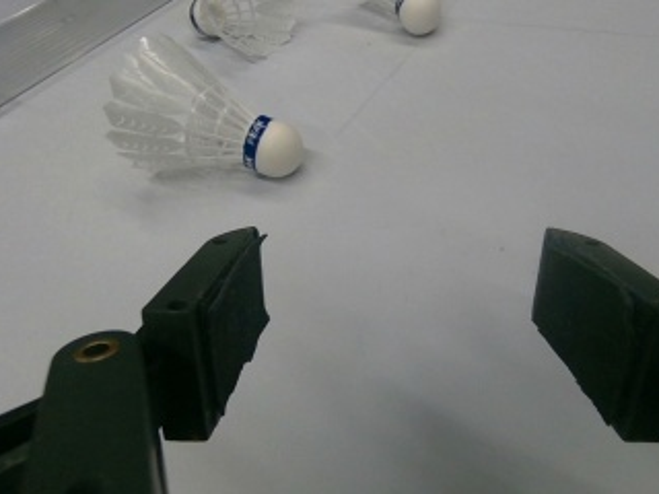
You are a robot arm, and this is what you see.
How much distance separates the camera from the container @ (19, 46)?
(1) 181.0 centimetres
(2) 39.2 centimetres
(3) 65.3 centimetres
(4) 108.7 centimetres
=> (2) 39.2 centimetres
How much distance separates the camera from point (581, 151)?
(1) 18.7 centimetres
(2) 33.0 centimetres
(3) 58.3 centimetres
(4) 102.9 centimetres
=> (1) 18.7 centimetres
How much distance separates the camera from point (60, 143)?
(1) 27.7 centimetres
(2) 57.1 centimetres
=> (1) 27.7 centimetres
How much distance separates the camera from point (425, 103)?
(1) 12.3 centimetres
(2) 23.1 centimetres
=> (2) 23.1 centimetres
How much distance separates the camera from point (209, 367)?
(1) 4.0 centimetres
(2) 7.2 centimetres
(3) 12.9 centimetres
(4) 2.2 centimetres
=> (2) 7.2 centimetres
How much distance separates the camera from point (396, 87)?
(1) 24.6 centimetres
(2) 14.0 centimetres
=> (1) 24.6 centimetres
